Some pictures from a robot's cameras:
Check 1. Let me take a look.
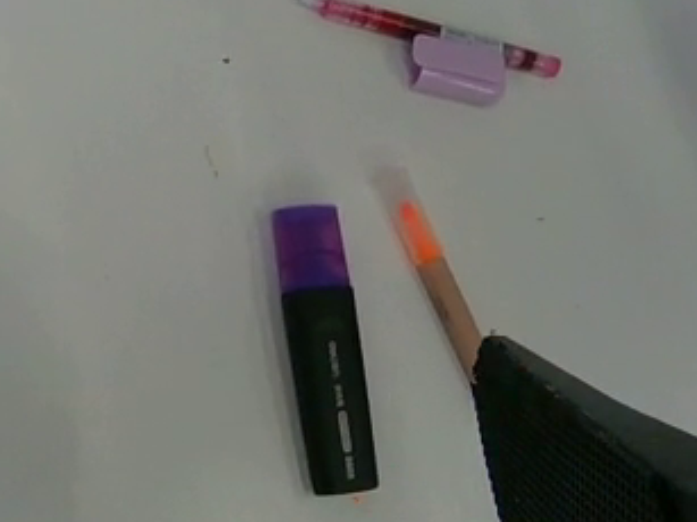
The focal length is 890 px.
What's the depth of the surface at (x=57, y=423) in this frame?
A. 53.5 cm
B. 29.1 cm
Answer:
B
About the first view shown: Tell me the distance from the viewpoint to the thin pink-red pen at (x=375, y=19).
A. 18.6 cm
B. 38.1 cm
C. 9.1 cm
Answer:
B
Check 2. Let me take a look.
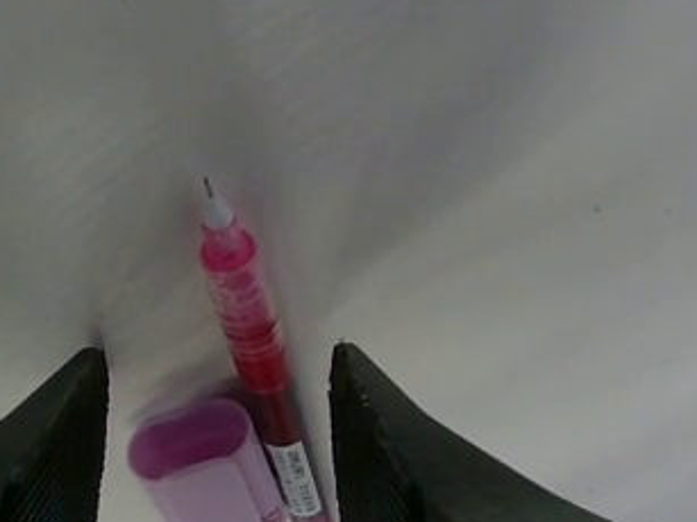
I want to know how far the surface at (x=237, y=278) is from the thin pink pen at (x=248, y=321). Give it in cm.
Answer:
1.0 cm
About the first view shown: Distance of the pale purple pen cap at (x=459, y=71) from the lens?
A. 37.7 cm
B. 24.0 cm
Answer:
A
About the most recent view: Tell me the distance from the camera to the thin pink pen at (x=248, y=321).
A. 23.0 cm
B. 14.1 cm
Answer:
B
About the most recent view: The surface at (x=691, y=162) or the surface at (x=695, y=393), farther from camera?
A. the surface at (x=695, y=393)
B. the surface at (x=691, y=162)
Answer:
A
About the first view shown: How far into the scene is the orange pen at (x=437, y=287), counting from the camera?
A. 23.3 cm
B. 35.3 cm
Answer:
B
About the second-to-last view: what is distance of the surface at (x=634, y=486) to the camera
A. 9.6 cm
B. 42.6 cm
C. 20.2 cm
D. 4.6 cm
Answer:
A
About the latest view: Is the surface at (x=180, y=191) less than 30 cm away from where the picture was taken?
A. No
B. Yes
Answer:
B
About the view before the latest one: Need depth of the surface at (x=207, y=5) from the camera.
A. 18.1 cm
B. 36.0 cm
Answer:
B
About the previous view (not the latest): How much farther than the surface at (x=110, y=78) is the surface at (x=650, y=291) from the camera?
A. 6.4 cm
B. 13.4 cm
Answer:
A
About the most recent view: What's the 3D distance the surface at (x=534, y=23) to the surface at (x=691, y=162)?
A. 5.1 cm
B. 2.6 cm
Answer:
A
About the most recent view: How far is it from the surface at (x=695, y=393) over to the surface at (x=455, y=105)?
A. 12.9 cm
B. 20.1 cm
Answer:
A
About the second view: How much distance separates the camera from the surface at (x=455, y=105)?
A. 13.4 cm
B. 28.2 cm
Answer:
A
